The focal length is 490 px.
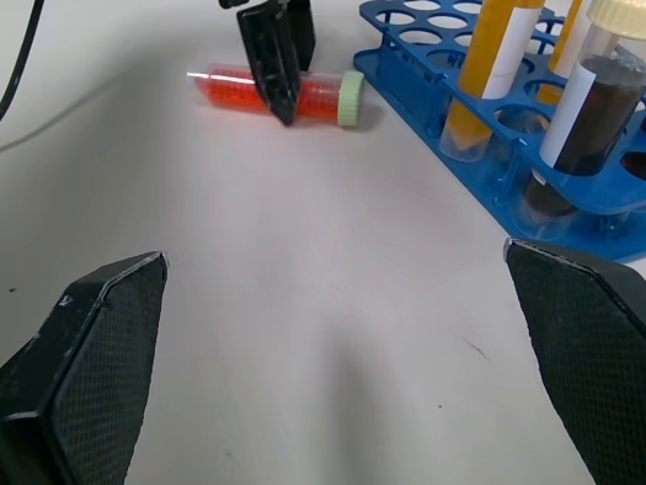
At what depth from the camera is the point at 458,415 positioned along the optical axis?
0.179 m

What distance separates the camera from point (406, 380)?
187mm

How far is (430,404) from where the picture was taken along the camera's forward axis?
181mm

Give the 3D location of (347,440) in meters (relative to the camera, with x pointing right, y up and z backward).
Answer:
(0.008, -0.068, -0.170)

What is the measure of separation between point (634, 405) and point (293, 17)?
0.956ft

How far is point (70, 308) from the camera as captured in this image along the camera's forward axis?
2.67 inches

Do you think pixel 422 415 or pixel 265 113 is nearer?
pixel 422 415

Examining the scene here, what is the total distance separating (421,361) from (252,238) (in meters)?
0.096

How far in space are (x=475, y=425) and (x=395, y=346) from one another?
0.040 meters

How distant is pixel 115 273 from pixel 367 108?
273 mm

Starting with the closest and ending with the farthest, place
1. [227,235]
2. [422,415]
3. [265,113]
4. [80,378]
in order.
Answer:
1. [80,378]
2. [422,415]
3. [227,235]
4. [265,113]

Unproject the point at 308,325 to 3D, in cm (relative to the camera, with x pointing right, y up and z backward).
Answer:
(-0.6, -3.4, -20.2)

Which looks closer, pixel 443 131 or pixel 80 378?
pixel 80 378

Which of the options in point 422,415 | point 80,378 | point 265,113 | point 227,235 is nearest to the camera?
point 80,378

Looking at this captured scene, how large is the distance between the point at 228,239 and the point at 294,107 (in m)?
0.105

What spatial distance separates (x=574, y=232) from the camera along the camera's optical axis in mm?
251

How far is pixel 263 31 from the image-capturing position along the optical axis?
26.6 cm

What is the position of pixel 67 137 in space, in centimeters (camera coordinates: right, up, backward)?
(-15.2, 6.3, -27.9)

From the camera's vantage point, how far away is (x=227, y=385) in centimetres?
17.9

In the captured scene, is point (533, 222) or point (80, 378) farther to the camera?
point (533, 222)

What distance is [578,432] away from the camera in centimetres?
7.9

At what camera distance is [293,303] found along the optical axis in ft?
0.686

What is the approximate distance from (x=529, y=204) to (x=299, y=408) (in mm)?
152
